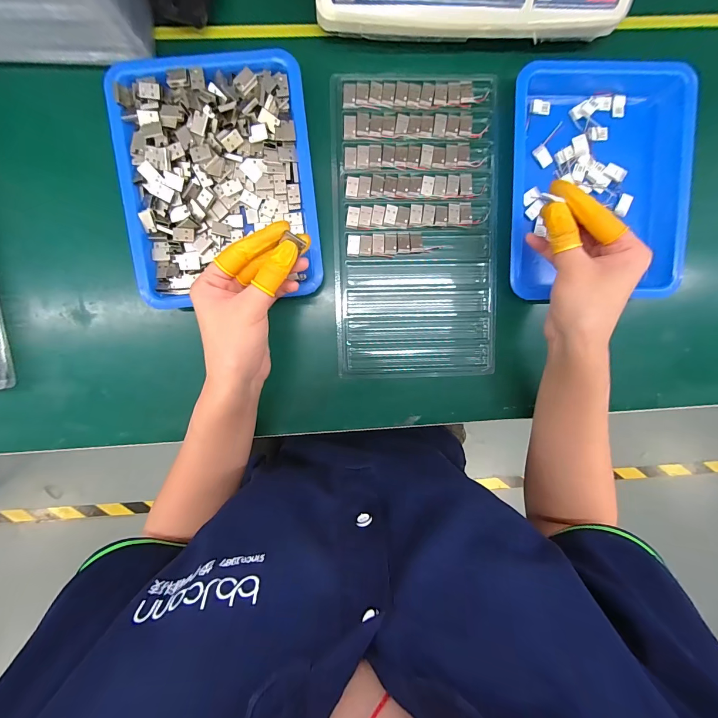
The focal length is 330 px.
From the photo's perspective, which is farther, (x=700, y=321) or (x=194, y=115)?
(x=700, y=321)

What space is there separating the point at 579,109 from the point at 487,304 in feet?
0.685

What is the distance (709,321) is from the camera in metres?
0.359

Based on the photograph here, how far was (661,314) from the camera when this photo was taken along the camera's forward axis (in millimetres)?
368

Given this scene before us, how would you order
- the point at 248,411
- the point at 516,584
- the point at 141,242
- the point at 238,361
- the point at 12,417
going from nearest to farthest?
the point at 516,584 < the point at 238,361 < the point at 248,411 < the point at 141,242 < the point at 12,417

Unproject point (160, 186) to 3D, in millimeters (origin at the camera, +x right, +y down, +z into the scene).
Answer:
(-181, -157, 299)

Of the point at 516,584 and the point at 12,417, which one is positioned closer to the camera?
the point at 516,584

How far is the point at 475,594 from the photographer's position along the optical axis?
0.183m

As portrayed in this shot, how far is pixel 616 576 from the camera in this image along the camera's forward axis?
0.761 feet

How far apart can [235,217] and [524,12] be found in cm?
31.7

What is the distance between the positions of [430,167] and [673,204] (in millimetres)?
242

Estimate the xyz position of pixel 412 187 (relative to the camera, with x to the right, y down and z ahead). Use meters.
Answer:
(0.053, -0.171, 0.327)

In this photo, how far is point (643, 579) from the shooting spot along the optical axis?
23.5cm

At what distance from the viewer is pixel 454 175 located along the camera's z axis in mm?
328

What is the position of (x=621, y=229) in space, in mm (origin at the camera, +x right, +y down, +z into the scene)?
(199, -98, 249)

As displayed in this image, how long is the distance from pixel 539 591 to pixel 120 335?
1.356 feet

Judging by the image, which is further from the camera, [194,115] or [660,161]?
[660,161]

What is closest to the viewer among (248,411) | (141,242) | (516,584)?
(516,584)

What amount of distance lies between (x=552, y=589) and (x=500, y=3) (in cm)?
45.3

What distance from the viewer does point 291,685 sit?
0.398 ft

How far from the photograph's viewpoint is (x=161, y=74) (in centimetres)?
29.2

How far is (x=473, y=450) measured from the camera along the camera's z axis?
1136 mm

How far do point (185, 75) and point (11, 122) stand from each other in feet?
0.672
